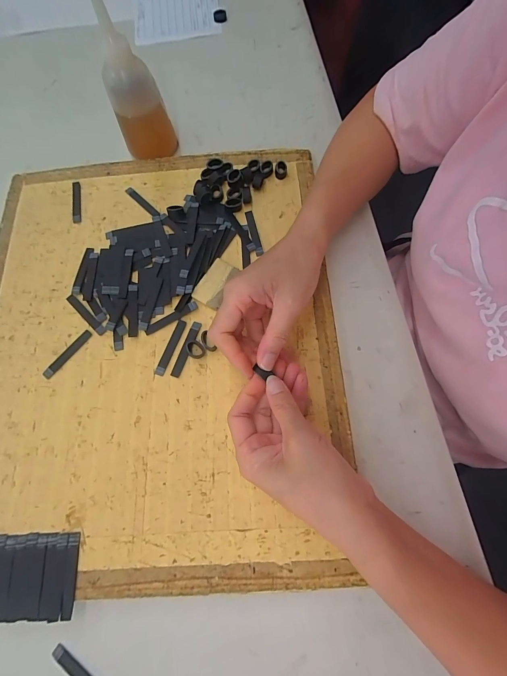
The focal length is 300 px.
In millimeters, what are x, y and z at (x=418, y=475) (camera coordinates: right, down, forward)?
(153, 128, 275)

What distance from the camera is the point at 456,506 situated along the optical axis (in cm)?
26.5

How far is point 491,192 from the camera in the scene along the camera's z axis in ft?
0.72

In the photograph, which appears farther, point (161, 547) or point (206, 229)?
point (206, 229)

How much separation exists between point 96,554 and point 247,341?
223mm

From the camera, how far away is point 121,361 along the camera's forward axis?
11.93 inches

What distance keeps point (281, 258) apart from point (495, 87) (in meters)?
0.19

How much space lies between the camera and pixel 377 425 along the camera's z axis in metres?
0.29

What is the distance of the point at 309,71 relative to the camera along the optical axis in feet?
1.45

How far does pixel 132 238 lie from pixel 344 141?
26.0cm

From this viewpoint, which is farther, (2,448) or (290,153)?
(290,153)

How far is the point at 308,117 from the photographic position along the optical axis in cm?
42.1

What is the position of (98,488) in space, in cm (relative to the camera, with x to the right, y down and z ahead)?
(-13.9, 13.6, 26.7)

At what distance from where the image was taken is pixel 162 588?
24.2cm

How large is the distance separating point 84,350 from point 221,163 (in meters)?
0.27

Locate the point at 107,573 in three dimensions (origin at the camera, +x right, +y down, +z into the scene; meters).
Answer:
(-0.122, 0.197, 0.247)

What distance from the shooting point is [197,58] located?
45.7 cm

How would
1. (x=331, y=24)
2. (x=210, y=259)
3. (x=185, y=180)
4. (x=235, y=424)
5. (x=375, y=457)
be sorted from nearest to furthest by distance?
(x=235, y=424), (x=375, y=457), (x=210, y=259), (x=185, y=180), (x=331, y=24)

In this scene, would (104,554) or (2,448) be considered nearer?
(104,554)

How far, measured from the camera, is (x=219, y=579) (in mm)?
242

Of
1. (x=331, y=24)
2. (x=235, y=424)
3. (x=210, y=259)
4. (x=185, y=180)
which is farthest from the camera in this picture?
(x=331, y=24)

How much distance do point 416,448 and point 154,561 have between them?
0.25m

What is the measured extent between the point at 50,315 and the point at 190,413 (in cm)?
18.9
